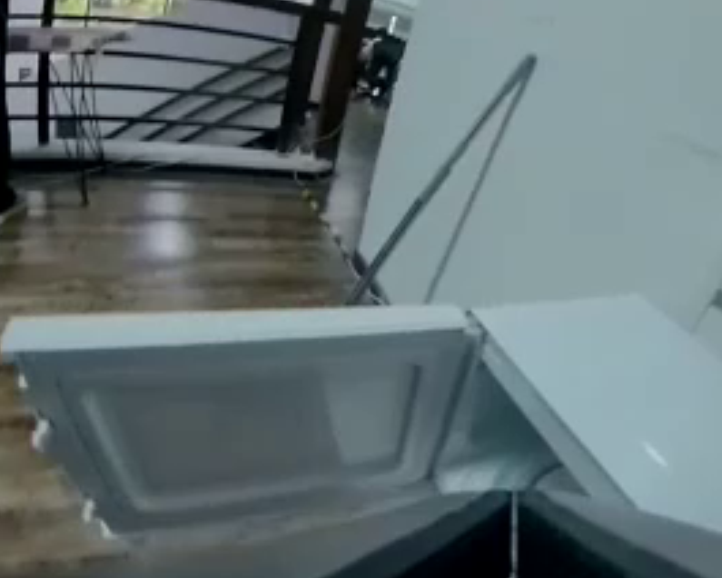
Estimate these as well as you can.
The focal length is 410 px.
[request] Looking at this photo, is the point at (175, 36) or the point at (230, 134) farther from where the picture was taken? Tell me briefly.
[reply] The point at (230, 134), it's more distant.
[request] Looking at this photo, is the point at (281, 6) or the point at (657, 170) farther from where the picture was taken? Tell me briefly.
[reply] The point at (281, 6), it's more distant.
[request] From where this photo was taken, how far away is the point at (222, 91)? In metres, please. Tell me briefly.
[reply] Somewhere near 2.51 m.
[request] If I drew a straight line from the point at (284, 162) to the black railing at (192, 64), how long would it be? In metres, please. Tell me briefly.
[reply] Roughly 0.80 m in a straight line.
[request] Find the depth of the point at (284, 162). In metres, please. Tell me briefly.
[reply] Somewhere near 2.47 m.
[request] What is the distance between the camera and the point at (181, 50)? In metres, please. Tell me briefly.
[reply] I'd estimate 2.24 m.
